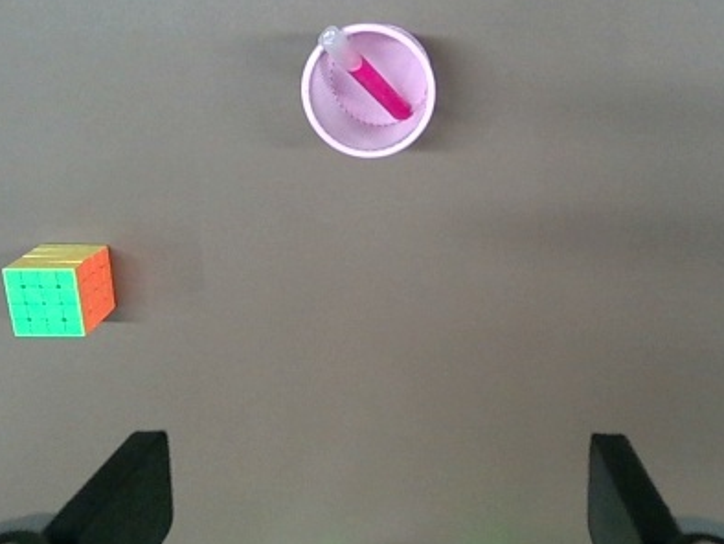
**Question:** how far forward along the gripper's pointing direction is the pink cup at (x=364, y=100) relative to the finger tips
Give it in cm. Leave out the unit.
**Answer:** 41.5

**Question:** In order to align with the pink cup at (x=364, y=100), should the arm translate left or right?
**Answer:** left

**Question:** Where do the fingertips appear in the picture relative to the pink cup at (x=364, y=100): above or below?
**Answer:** below

